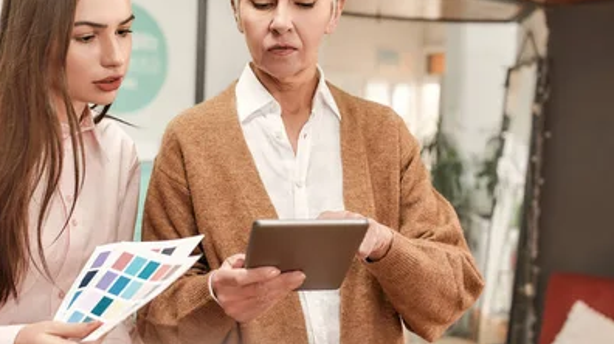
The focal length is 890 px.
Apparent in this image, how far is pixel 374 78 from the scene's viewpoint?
5.01 metres

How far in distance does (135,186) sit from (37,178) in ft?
0.76

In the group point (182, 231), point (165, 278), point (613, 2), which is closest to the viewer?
point (165, 278)

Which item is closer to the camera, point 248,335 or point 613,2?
point 248,335

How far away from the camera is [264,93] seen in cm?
164

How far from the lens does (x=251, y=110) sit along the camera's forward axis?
163 centimetres

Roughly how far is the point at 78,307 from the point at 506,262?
418 cm

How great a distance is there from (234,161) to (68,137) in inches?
11.7

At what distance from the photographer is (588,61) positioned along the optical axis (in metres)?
4.97

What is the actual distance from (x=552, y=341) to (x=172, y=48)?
3158mm

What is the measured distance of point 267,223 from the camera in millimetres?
1228

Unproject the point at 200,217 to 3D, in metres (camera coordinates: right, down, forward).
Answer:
(-0.19, 0.08, 1.55)

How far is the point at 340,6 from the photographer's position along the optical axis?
65.1 inches

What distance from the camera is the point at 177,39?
6.09 m

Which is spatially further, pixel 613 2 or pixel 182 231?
pixel 613 2

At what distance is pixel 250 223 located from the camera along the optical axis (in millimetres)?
1553

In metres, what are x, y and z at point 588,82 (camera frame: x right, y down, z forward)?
(1.54, -0.49, 4.97)

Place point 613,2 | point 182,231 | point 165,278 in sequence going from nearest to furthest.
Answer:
point 165,278
point 182,231
point 613,2

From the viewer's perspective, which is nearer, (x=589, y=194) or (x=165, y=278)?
(x=165, y=278)

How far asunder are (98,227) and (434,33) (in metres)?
3.95

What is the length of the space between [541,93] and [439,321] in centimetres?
369

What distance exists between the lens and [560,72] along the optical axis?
5.07 metres

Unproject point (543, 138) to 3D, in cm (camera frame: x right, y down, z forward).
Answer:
(134, -19, 511)
